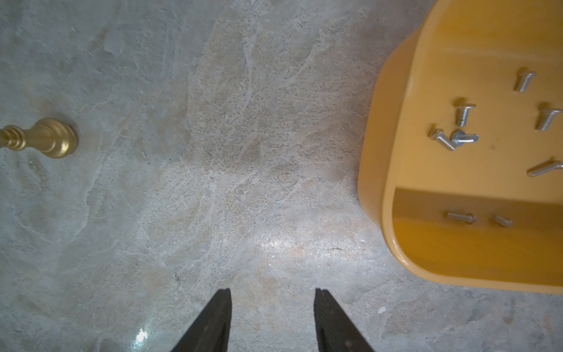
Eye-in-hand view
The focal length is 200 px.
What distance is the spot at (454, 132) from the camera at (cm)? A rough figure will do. 16
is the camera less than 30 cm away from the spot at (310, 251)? Yes
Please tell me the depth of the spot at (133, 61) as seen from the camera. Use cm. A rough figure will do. 15
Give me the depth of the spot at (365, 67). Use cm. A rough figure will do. 15
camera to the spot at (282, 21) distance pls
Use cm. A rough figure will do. 15
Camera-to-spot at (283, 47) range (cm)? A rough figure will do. 15
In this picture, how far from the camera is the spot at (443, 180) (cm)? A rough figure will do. 17
